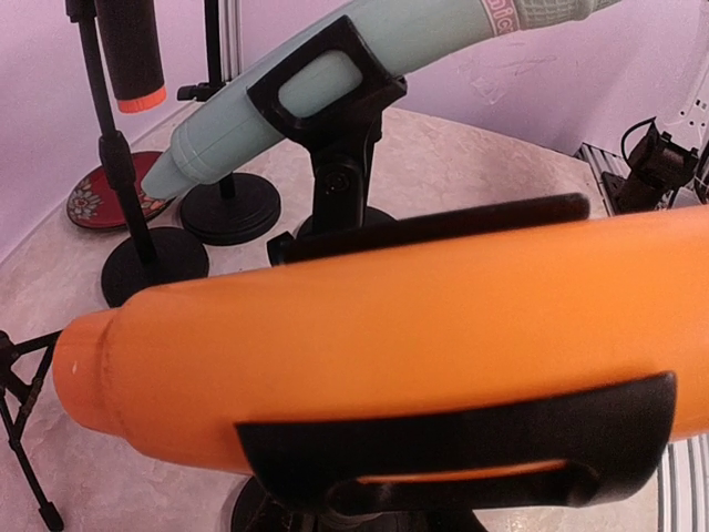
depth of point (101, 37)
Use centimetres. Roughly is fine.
17 centimetres

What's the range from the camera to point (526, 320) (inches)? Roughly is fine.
2 inches

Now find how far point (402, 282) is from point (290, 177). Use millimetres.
439 millimetres

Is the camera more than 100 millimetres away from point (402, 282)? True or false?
false

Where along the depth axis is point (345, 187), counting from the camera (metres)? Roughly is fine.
0.16 metres

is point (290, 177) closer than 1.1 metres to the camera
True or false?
true

